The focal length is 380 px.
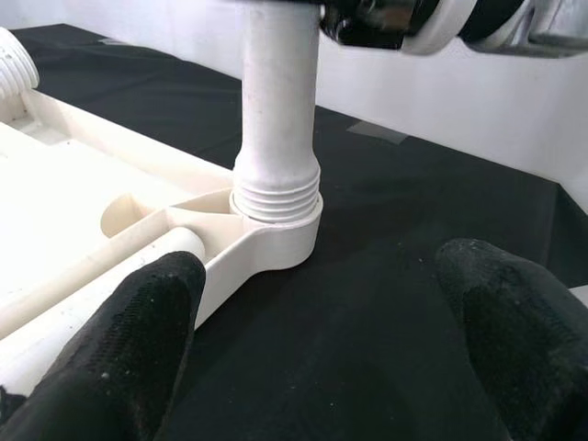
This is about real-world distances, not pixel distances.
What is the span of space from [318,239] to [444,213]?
130mm

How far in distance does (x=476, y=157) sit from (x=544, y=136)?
0.214 ft

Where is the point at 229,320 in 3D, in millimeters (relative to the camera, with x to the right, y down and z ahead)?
(-43, 62, 234)

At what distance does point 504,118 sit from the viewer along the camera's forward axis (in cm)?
37.3

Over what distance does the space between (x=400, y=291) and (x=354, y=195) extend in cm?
12.6

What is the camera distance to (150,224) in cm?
23.7

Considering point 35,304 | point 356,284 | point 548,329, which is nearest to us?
point 548,329

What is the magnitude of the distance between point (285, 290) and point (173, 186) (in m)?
0.14

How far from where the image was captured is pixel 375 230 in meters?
0.32

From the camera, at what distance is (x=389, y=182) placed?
38.7cm

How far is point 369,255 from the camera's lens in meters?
0.29

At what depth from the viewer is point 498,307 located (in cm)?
7.4

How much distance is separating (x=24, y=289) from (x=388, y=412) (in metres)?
0.20

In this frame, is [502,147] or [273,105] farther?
[502,147]

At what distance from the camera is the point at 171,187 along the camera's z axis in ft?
1.04

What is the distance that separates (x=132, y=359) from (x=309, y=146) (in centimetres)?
18.6

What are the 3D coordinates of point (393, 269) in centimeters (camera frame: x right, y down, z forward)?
(7.2, 3.7, 28.2)

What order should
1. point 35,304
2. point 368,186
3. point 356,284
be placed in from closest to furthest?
point 35,304 < point 356,284 < point 368,186

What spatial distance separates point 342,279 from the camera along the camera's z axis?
10.63 inches

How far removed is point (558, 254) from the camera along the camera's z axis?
313 millimetres

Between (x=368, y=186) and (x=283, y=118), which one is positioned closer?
(x=283, y=118)

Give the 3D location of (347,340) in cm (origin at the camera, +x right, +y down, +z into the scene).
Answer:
(3.1, 7.4, 22.9)

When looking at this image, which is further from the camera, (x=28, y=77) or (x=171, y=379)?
(x=28, y=77)
